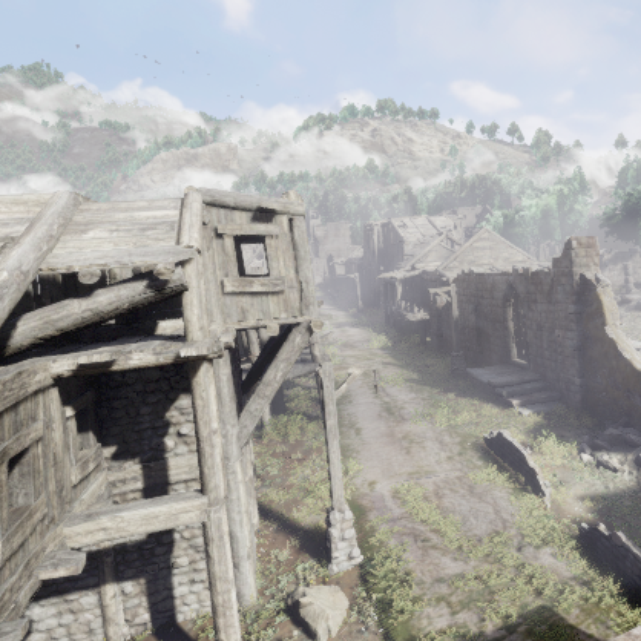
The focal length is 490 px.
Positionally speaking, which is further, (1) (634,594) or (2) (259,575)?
(2) (259,575)

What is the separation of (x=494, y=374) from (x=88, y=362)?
729 inches

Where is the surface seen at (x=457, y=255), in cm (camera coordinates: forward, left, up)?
(3729, -1087, 517)

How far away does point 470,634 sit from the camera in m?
9.91

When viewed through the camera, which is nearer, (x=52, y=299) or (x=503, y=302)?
(x=52, y=299)

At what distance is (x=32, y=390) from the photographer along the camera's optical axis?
8.24 m

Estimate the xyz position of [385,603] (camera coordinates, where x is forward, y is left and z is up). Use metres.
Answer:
(11.09, -1.46, -5.93)

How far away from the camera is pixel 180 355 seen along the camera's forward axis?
908 centimetres

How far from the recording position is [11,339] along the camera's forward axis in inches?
341

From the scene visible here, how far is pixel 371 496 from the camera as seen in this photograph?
587 inches

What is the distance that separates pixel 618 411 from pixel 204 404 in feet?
48.5

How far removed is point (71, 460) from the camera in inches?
383

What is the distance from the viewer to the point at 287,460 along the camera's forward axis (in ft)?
59.8

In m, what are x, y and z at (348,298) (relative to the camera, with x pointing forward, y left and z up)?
(72.97, -4.46, 3.51)

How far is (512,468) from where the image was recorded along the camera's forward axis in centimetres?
1537

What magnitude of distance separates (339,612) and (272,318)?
6.33 meters

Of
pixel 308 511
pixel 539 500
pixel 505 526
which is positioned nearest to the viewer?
pixel 505 526

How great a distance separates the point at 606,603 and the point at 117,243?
38.8 feet

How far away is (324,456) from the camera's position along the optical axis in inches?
715

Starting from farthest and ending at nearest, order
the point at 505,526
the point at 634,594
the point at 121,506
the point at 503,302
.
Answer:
the point at 503,302
the point at 505,526
the point at 634,594
the point at 121,506

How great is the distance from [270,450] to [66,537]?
10.5m

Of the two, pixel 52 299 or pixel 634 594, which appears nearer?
pixel 634 594

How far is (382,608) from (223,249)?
841 cm
